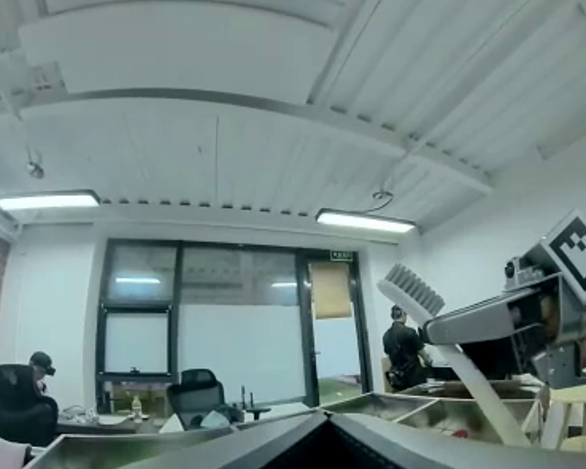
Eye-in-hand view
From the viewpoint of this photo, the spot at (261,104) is 1.732 meters away.
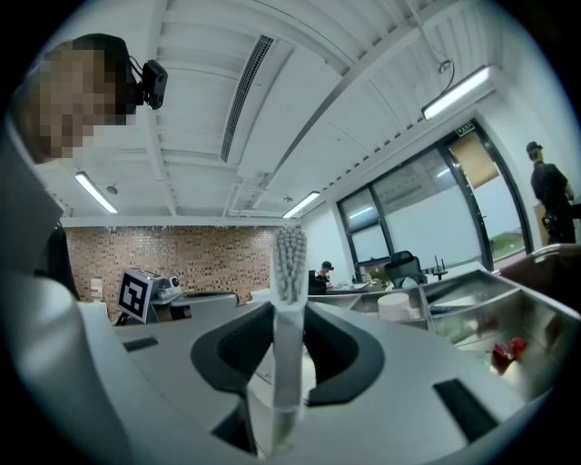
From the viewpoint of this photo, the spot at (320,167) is 2.578 meters away.
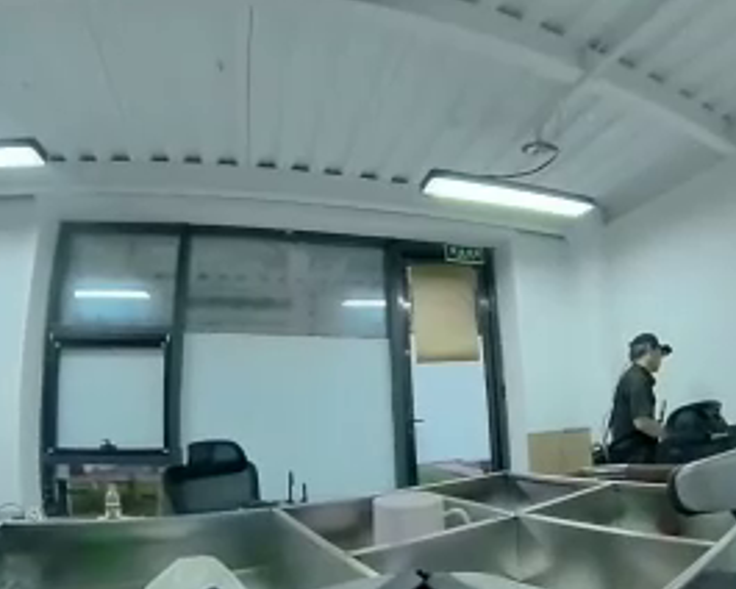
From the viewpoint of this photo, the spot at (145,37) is 1.915 meters away.
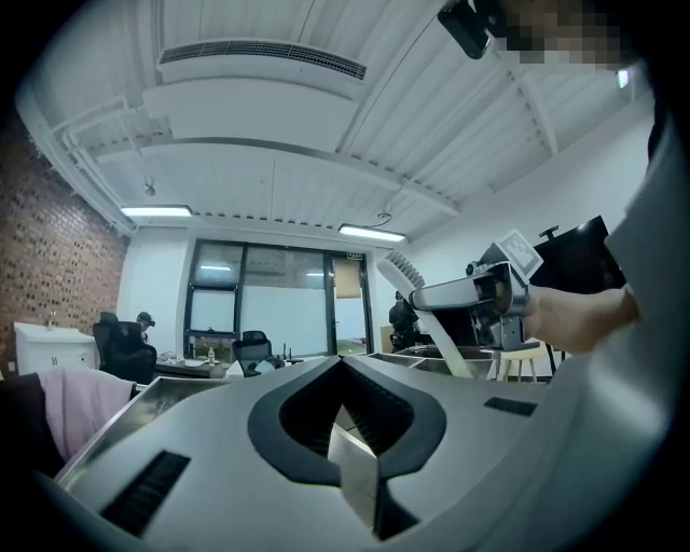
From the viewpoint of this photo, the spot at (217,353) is 2.175 meters away.
